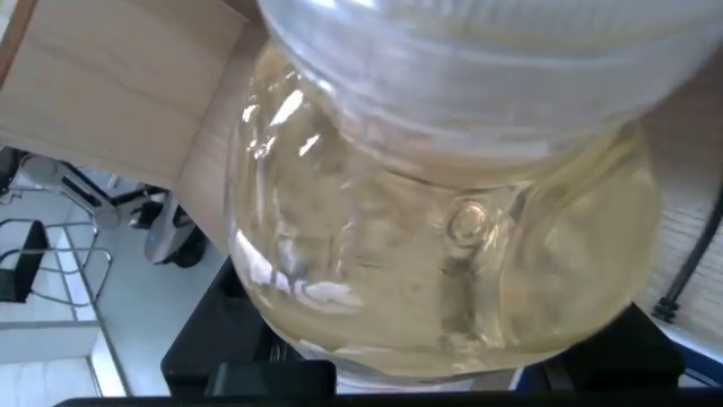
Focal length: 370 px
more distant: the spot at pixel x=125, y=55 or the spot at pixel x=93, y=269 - The spot at pixel x=93, y=269.
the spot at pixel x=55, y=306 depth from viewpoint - 2.4 meters.
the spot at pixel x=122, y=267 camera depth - 2.2 meters.
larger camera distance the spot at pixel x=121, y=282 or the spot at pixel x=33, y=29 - The spot at pixel x=121, y=282.
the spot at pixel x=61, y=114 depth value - 0.5 meters.
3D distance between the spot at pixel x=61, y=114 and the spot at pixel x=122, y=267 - 2.1 meters.
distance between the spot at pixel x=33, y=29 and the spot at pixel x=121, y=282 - 2.1 meters.
